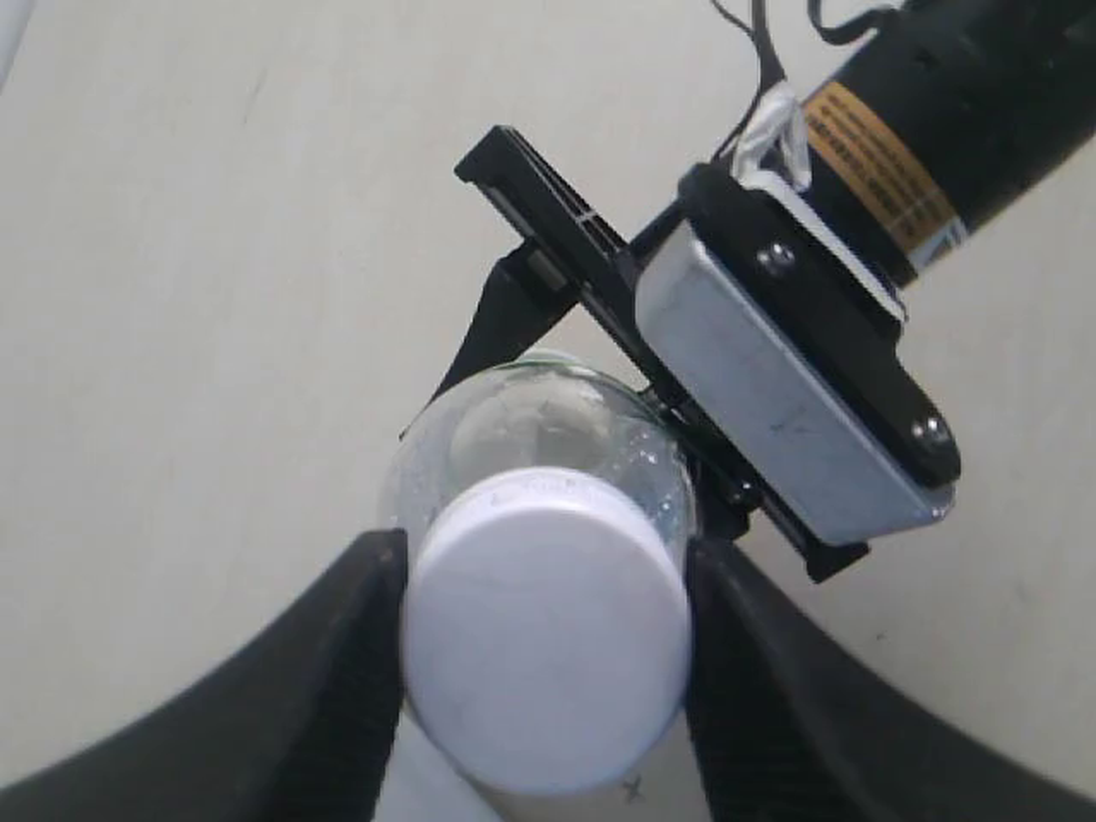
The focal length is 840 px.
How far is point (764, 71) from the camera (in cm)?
34.4
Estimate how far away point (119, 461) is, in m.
0.376
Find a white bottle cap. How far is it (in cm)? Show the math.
Position in the image: (550, 625)
Edges: (403, 631), (689, 631)
Size in pixels = 689 − 403 = 286 px
Real size ≈ 3.4 cm
Depth = focal length × real size ÷ size in pixels = 840 × 3.4 ÷ 286 = 10.0 cm
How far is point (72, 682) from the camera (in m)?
0.358
